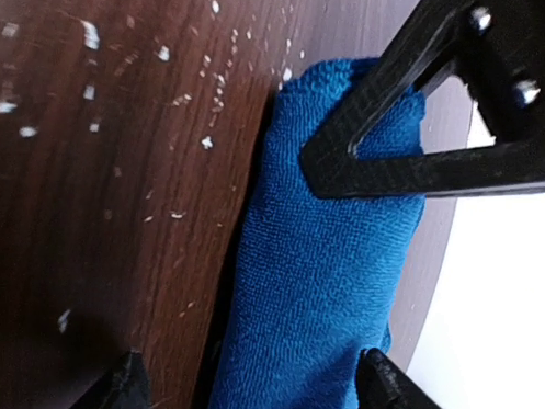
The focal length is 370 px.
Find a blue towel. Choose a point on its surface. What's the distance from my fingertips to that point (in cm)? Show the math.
Where the fingertips would meet: pixel (253, 371), depth ~ 9.2 cm
Blue towel: pixel (319, 268), depth ~ 10.3 cm
Forward = object depth - fingertip depth = 10.3 - 9.2 = 1.1 cm
Right of the fingertips ~ 1.9 cm
Down from the fingertips ~ -2.7 cm
Total distance = sqrt(forward**2 + right**2 + down**2) = sqrt(1.1**2 + 1.9**2 + (-2.7)**2) = 3.5 cm
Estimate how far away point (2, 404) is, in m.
0.067
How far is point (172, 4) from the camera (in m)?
0.089
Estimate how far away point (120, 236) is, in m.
0.090
